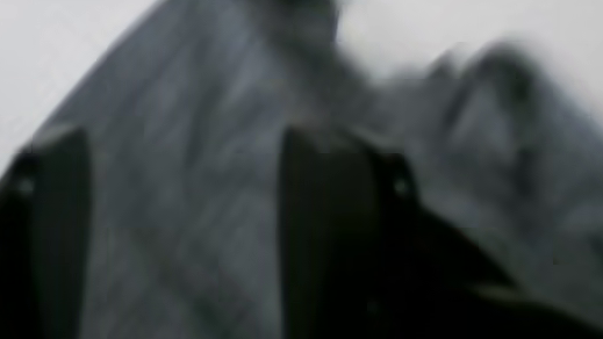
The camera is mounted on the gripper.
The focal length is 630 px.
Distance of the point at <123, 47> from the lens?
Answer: ~24.2 centimeters.
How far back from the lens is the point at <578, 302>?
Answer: ~29.6 centimeters.
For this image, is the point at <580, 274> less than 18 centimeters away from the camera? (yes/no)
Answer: No.
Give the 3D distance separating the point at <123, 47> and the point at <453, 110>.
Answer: ~15.1 centimeters.
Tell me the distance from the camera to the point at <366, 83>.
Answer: ~28.9 centimeters.
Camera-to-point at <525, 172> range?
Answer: ~31.0 centimeters.
